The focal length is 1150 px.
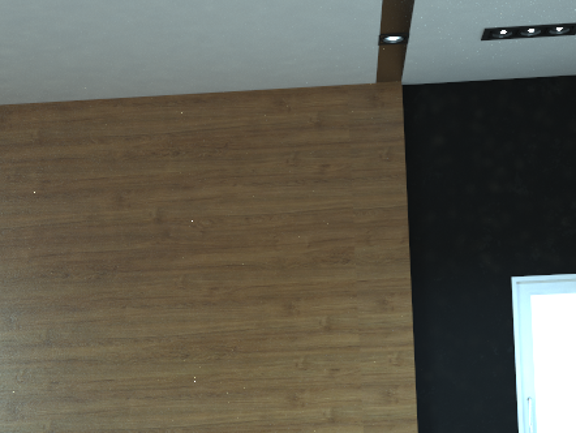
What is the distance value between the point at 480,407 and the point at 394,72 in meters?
2.64

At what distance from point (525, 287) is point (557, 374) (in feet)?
2.37

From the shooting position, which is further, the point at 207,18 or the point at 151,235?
the point at 151,235

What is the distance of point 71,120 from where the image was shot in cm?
929

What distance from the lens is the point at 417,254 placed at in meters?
9.09

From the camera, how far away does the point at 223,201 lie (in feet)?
29.9

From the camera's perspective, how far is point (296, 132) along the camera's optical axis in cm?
918

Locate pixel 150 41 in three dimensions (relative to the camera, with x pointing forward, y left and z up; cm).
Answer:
(790, 91, 115)

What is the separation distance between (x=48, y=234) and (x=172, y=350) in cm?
134

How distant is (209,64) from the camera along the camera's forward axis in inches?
335

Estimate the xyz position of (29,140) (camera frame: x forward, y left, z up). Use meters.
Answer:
(9.29, 2.04, 0.59)

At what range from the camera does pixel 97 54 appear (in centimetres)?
813

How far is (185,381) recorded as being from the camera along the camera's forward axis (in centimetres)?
894

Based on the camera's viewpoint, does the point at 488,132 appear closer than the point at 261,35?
No

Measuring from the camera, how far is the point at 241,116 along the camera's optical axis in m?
9.22

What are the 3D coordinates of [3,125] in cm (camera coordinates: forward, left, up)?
(931, 225, 70)

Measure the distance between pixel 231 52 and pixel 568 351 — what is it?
3.44m

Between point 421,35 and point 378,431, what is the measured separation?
116 inches

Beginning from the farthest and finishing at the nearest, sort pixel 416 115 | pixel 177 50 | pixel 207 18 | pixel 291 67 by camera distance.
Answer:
pixel 416 115
pixel 291 67
pixel 177 50
pixel 207 18

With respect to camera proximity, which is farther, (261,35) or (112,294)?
(112,294)

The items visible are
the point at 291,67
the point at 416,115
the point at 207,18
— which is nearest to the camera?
the point at 207,18

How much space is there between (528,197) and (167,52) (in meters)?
3.02

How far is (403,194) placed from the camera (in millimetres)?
9057
